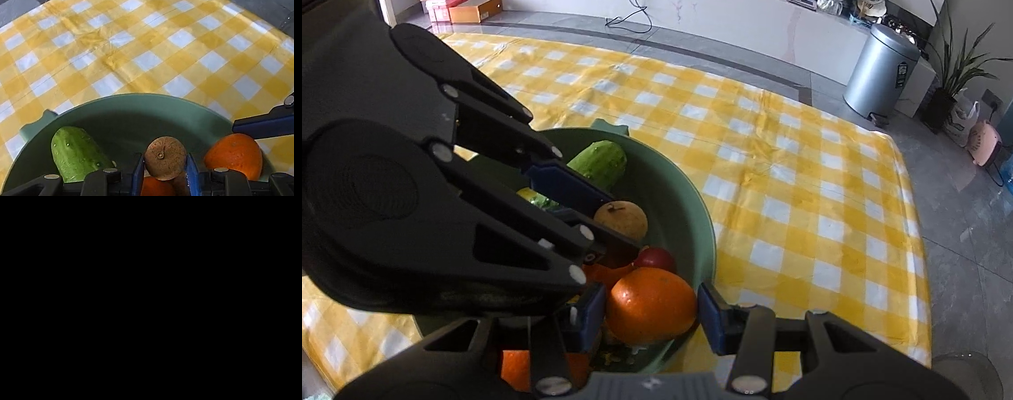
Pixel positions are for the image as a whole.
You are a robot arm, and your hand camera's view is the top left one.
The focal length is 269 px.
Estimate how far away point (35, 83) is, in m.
0.308
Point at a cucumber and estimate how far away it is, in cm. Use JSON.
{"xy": [79, 157], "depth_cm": 16.0}
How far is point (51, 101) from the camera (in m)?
0.292
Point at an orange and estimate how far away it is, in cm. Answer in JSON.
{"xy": [234, 155], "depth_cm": 15.7}
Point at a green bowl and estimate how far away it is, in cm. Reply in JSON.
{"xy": [131, 103], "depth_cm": 20.9}
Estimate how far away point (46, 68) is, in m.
0.323
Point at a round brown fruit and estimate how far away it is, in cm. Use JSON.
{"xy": [166, 158], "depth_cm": 15.4}
